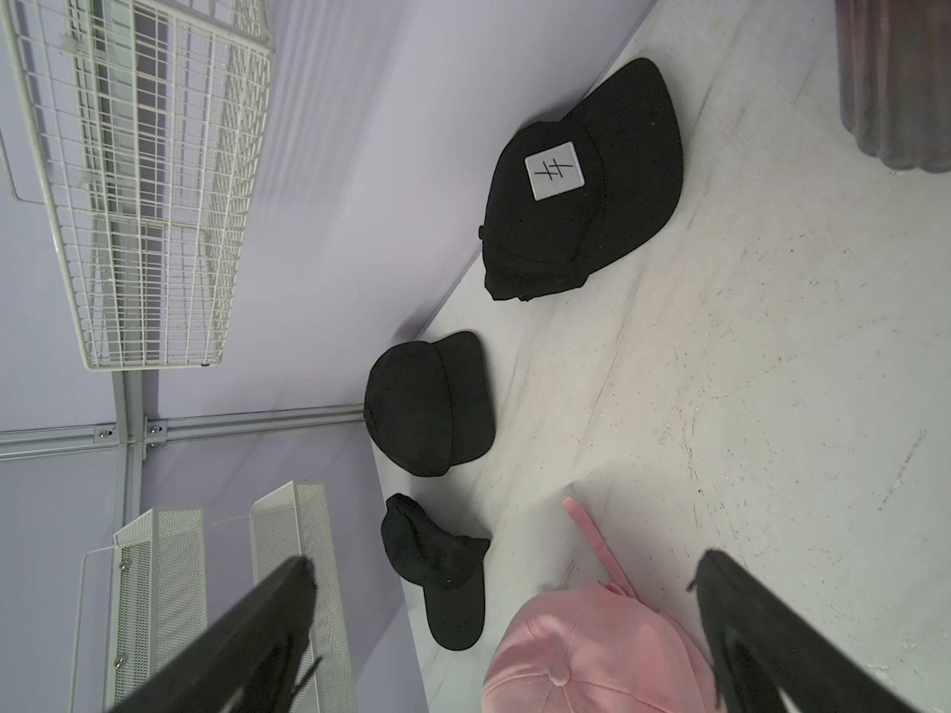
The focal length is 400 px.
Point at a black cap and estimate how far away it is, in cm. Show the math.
Location: (577, 204)
Opposite edges: (537, 122), (620, 256)
Size in the image = sqrt((620 - 537)**2 + (256 - 122)**2) = 158 px
True size ~ 16.7 cm
Depth = focal length * true size / size in the image = 400 * 16.7 / 158 = 42.3 cm
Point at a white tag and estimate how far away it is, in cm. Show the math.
Location: (553, 166)
Opposite edges: (529, 179), (578, 162)
Size in the image = sqrt((578 - 529)**2 + (179 - 162)**2) = 52 px
True size ~ 5.1 cm
Depth = focal length * true size / size in the image = 400 * 5.1 / 52 = 39.2 cm
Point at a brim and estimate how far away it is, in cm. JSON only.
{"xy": [625, 114], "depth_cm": 37.8}
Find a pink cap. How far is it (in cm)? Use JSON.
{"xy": [589, 652], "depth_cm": 32.1}
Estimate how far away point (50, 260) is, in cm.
40.6
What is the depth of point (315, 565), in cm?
62.3
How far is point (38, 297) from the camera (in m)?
0.434
